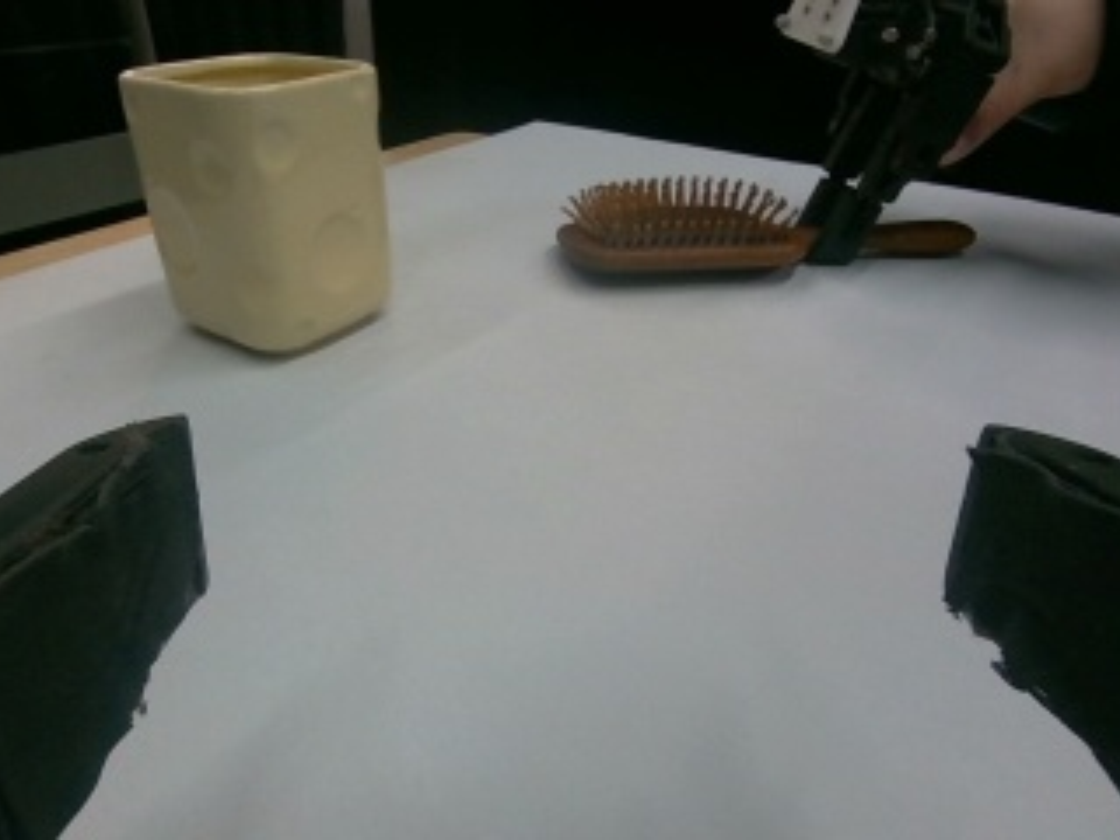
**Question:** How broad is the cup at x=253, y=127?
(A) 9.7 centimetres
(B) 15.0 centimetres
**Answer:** (A) 9.7 centimetres

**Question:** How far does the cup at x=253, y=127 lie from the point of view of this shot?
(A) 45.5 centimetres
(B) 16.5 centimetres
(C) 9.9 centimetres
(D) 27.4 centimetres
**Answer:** (D) 27.4 centimetres

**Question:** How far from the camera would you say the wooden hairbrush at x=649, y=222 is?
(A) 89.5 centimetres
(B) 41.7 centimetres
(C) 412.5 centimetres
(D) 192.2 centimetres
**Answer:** (B) 41.7 centimetres

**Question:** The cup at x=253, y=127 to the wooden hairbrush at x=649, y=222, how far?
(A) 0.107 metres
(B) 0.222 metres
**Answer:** (B) 0.222 metres

